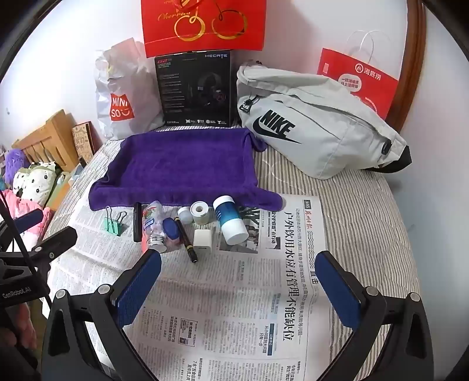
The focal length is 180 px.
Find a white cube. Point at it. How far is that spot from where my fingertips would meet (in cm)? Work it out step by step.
Where the fingertips would meet: pixel (239, 249), depth ~ 12.9 cm
White cube: pixel (202, 239), depth ~ 25.6 cm
Ahead = object depth - fingertip depth = 25.6 - 12.9 = 12.7 cm
Right of the fingertips ~ -5.3 cm
Down from the fingertips ~ 2.2 cm
Total distance = sqrt(ahead**2 + right**2 + down**2) = sqrt(12.7**2 + (-5.3)**2 + 2.2**2) = 13.9 cm
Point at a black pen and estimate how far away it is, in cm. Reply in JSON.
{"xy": [185, 239], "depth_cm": 25.7}
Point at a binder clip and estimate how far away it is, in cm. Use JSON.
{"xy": [112, 223], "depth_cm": 27.0}
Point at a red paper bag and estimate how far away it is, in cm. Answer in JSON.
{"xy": [357, 78], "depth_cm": 30.5}
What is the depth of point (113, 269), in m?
0.224
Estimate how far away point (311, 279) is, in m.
0.232
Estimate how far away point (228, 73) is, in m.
0.371
